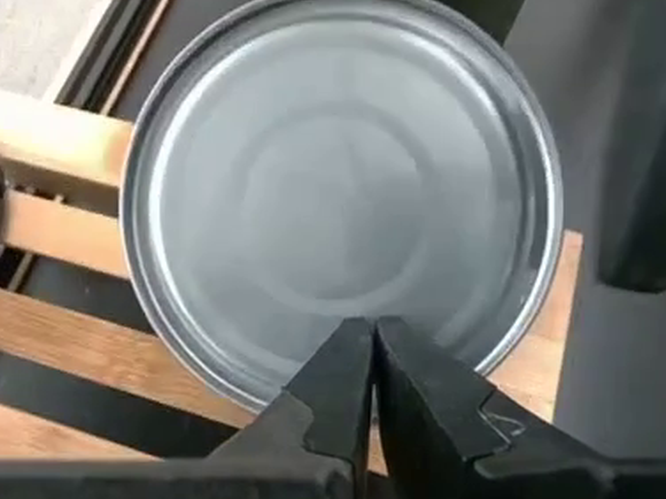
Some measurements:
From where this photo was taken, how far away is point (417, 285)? 4.5 in
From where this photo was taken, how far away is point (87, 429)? 11.8 in
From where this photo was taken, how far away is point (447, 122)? 4.5 in
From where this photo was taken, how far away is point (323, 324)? 4.5 in
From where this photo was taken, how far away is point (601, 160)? 13.2 in
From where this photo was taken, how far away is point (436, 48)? 4.3 in
